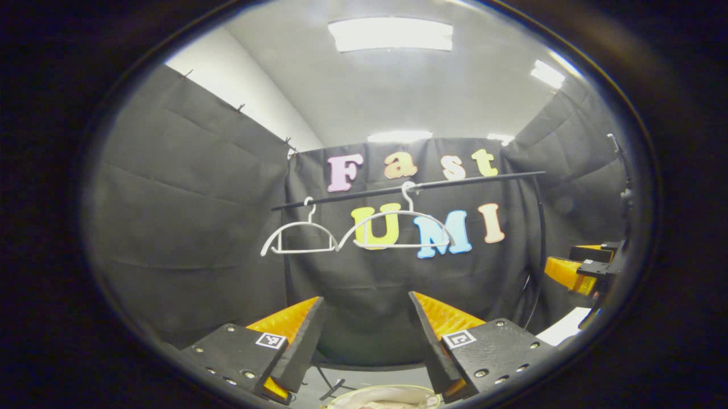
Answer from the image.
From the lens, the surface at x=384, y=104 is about 2.2 meters away.
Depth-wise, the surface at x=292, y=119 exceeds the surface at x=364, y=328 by 1.5 meters.
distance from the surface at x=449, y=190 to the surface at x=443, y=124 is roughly 2.1 meters
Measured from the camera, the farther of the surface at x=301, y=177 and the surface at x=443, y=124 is the surface at x=443, y=124.
